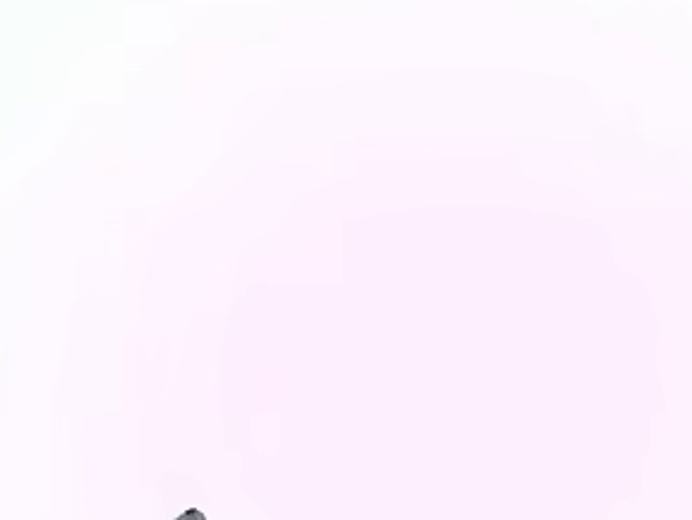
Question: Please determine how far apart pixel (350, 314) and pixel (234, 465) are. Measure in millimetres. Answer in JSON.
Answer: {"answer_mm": 40}

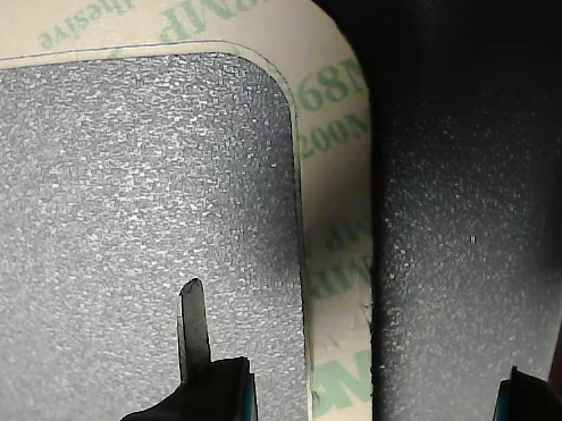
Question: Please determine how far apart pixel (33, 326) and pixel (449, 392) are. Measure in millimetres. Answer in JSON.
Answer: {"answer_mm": 86}

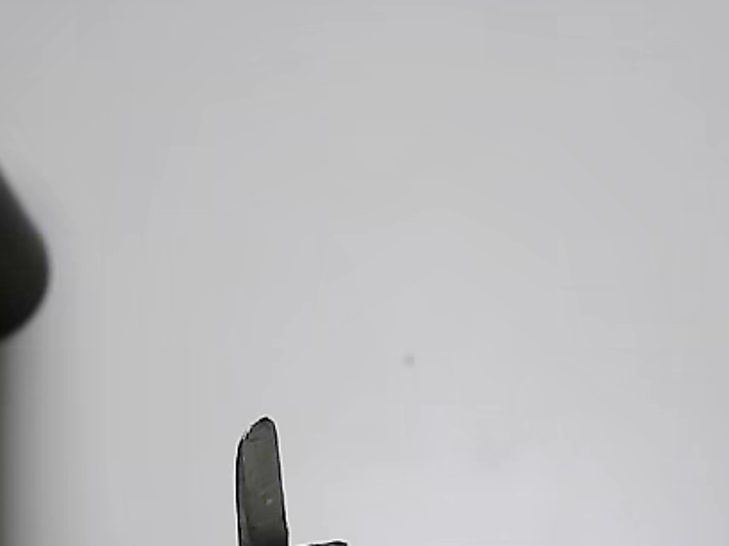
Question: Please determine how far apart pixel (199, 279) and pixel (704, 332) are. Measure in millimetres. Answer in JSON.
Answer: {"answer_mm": 132}

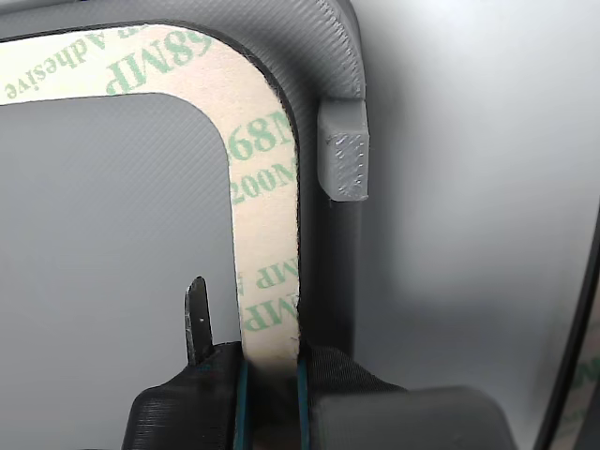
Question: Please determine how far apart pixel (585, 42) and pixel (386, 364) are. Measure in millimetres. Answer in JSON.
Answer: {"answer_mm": 124}

